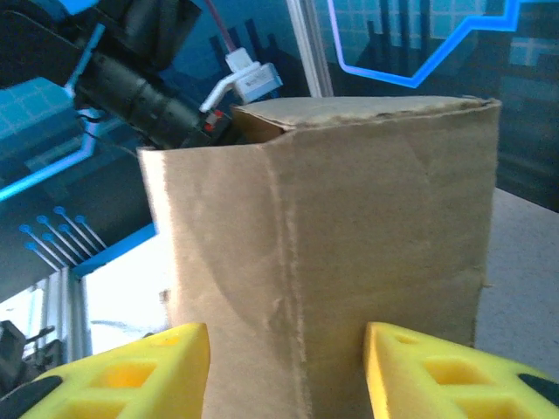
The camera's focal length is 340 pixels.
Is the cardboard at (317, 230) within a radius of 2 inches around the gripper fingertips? yes
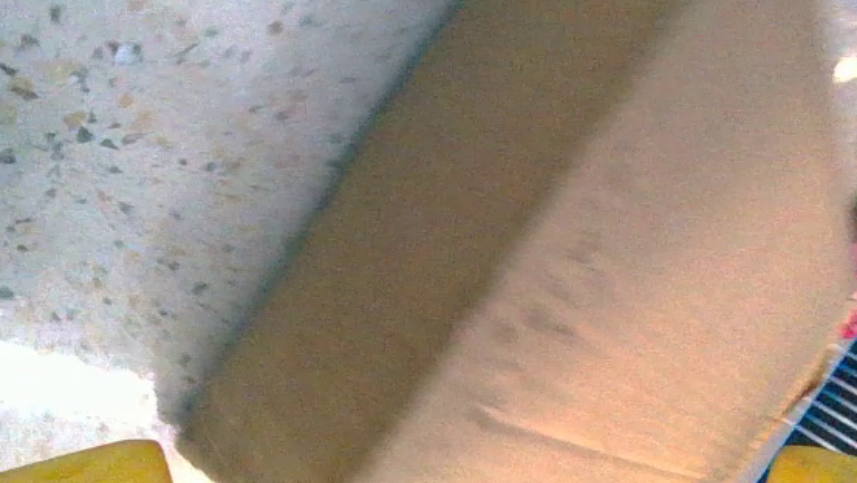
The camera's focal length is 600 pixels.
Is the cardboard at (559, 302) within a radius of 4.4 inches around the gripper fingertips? yes
